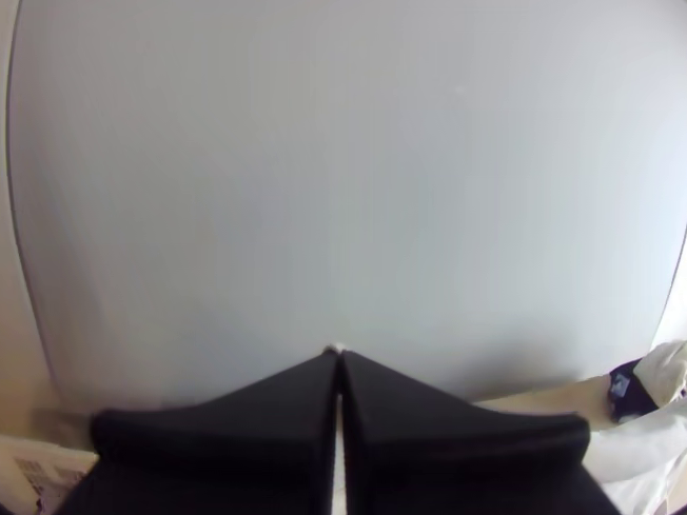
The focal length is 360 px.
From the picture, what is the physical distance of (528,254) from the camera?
0.74 m

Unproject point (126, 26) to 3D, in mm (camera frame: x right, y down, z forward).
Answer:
(-402, -436, 488)

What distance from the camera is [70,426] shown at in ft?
2.44

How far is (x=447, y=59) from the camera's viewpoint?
58.7 cm

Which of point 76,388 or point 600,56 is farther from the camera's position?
point 76,388

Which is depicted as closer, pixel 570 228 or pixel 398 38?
pixel 398 38

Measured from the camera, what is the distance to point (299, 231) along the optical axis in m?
0.66

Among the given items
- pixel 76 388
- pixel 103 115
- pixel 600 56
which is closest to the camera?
pixel 103 115

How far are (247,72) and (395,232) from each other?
40.1 cm

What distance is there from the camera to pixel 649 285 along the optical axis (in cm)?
83.9

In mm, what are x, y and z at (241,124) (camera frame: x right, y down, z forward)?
(-175, -231, 585)

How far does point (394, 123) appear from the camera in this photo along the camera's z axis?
0.62 metres

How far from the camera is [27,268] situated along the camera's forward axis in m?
0.60

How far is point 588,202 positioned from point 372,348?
61.5 cm

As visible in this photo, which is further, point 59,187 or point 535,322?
point 535,322

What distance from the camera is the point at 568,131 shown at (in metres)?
0.66

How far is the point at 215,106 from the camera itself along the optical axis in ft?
1.86

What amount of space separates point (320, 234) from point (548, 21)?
0.68 m

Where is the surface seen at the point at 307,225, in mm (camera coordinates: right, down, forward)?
(-66, -57, 657)

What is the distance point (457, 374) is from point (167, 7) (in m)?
1.00

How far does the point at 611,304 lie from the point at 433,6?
0.90m

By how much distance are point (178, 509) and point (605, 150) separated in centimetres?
96.2

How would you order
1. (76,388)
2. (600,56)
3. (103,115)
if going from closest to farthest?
1. (103,115)
2. (600,56)
3. (76,388)
